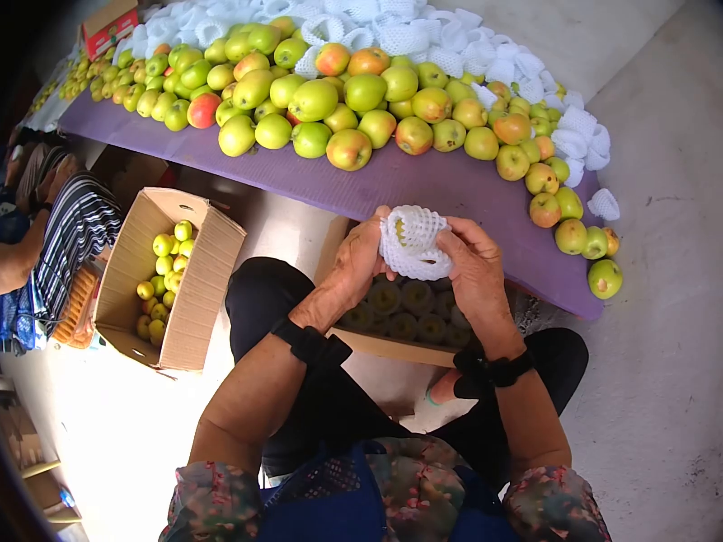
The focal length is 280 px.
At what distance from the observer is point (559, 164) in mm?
431

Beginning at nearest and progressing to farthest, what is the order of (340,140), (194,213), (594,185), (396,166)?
(340,140), (396,166), (594,185), (194,213)

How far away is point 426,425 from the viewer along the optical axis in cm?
71.2

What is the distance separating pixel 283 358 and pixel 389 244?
161 mm

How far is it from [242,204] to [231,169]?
50.5 centimetres

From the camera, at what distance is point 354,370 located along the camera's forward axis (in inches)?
28.77

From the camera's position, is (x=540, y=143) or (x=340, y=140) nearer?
(x=340, y=140)

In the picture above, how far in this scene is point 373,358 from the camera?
0.752 m

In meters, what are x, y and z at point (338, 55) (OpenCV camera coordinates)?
(-0.053, -0.359, 0.361)

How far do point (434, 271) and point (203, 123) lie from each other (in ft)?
1.548

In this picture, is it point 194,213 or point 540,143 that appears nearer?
point 540,143

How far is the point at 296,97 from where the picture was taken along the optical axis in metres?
0.329

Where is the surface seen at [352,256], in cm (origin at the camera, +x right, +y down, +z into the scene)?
(-0.9, -1.5, 28.9)

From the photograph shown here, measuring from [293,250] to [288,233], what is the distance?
6.3 centimetres

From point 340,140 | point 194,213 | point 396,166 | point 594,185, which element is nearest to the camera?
point 340,140

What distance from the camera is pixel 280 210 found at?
2.872ft

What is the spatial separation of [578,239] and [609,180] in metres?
0.338

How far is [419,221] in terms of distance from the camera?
0.895 ft

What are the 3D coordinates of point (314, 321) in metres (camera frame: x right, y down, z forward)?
(-0.051, 0.052, 0.287)

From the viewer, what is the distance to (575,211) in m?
0.396

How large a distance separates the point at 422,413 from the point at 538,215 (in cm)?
62.1

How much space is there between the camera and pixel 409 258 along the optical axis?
27.1cm
